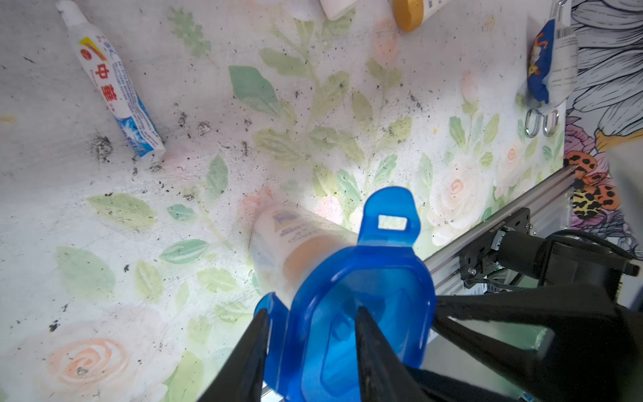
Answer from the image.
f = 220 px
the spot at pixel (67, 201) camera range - 6.3 in.
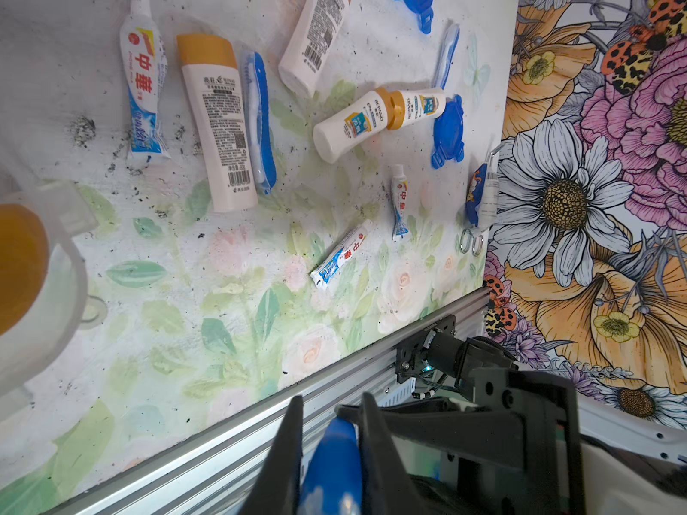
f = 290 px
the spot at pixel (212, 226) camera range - 9.6 in.
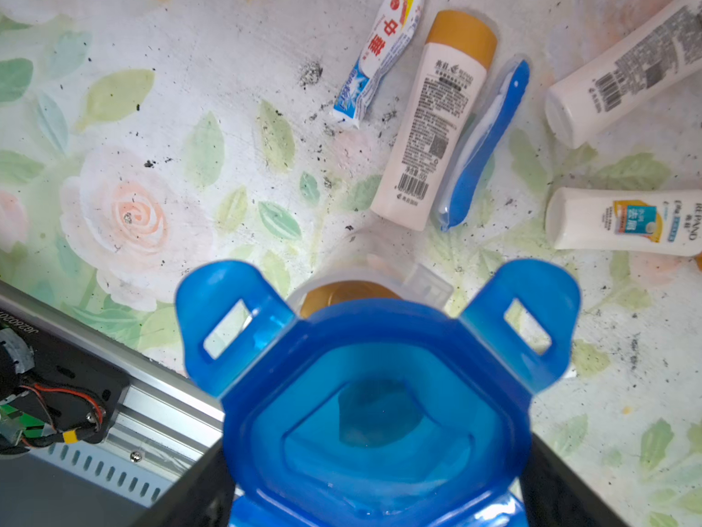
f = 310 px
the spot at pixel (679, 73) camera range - 6.7 in.
